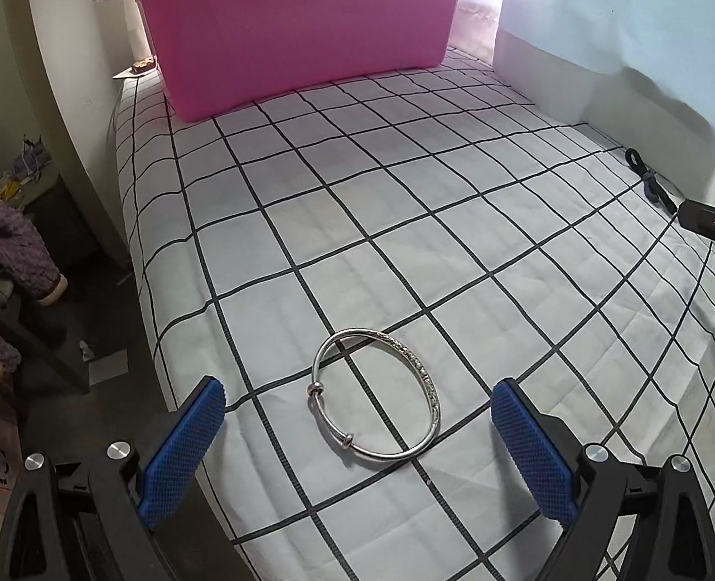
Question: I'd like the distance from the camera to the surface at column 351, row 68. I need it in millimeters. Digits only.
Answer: 280

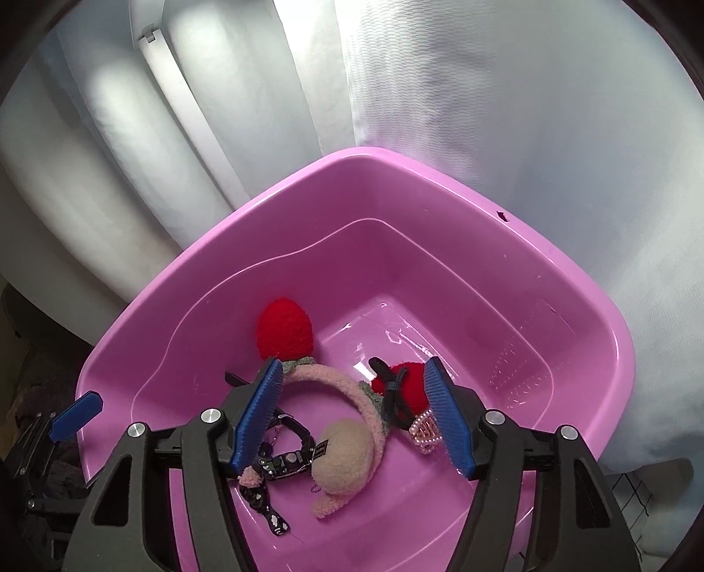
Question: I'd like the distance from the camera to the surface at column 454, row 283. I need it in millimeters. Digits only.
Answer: 197

